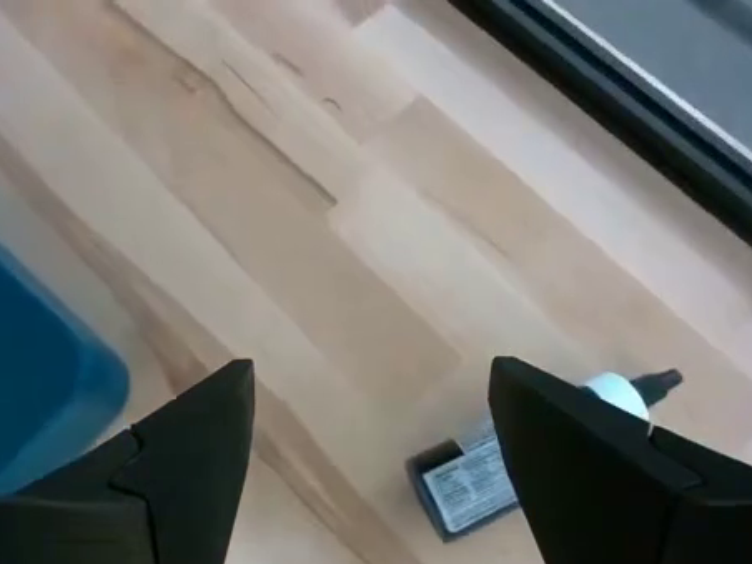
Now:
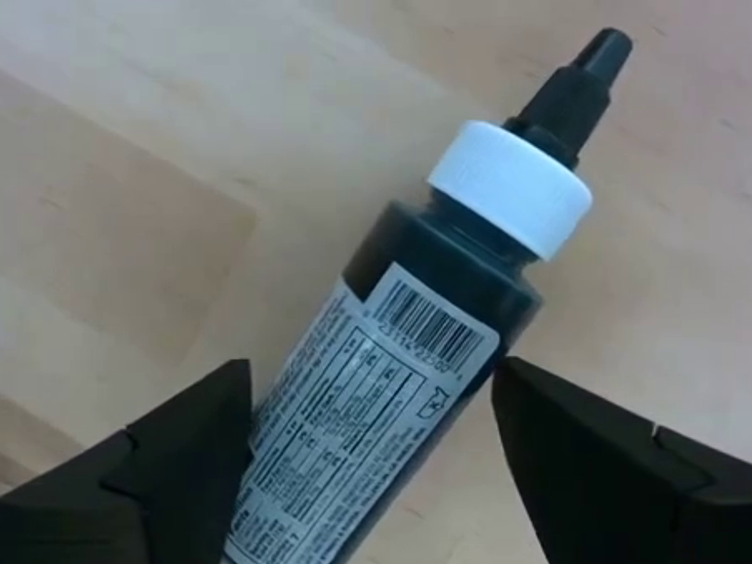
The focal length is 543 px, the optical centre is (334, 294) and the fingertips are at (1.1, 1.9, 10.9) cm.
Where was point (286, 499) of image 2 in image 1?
[475, 479]
